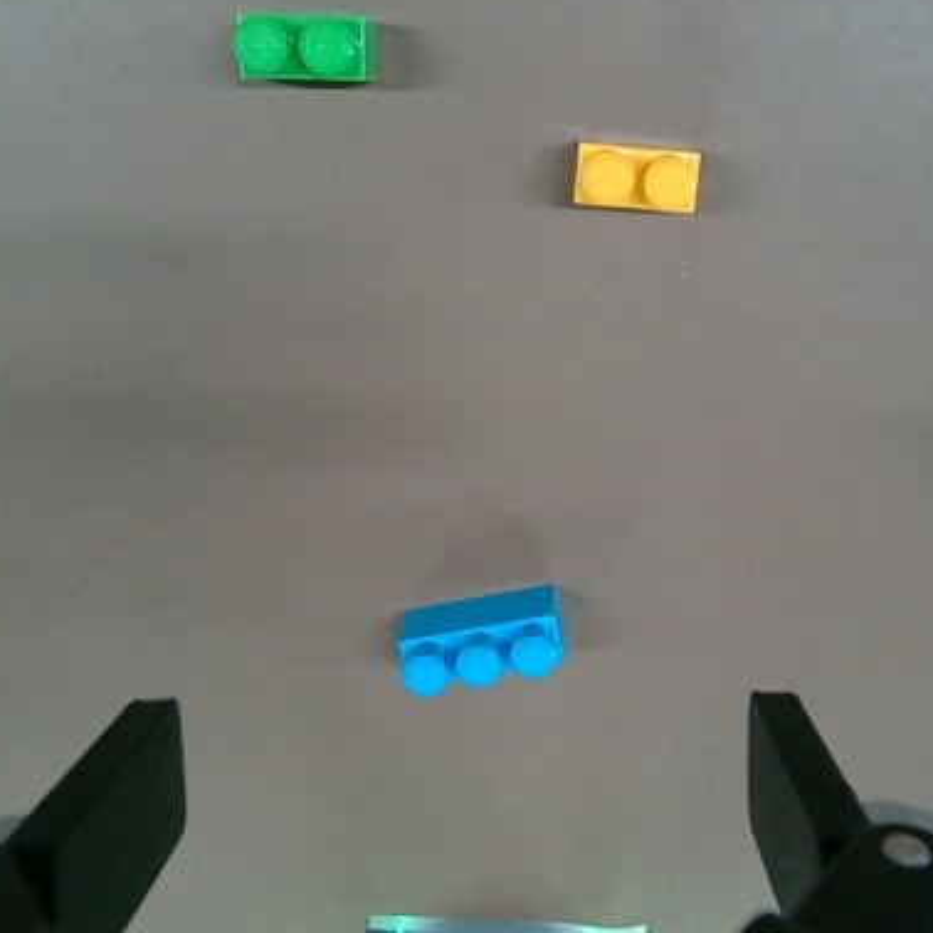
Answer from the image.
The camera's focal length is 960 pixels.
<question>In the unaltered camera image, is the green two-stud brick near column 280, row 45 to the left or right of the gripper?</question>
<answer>Left.</answer>
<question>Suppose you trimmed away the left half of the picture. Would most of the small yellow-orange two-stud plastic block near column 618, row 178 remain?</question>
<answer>Yes.</answer>
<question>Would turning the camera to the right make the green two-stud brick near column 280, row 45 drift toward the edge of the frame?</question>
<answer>Yes.</answer>
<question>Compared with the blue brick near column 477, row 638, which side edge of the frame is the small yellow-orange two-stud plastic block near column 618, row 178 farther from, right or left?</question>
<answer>Left.</answer>
